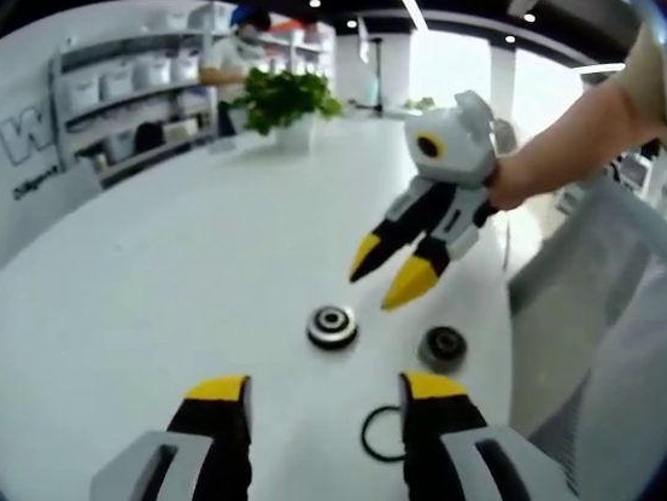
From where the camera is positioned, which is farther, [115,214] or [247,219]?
[115,214]

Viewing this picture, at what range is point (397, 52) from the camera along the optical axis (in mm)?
3891

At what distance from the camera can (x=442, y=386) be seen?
0.286ft

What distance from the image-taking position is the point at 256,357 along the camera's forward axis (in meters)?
0.197

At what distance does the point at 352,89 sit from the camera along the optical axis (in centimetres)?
436.3

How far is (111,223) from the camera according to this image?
426mm

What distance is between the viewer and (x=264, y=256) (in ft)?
1.042

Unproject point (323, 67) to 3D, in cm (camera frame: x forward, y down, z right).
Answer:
(362.1, -318.7, -12.2)

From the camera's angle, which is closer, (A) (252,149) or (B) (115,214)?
(B) (115,214)

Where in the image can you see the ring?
[384, 432]

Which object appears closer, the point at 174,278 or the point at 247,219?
the point at 174,278

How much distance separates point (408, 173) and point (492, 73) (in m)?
5.145

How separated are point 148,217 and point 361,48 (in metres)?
1.942

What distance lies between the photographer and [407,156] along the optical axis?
739 millimetres

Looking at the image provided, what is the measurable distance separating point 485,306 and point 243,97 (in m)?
0.837

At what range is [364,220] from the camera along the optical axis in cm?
39.4

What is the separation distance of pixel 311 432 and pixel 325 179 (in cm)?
49.7

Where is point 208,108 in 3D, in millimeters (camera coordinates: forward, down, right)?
(2286, -1604, -1370)
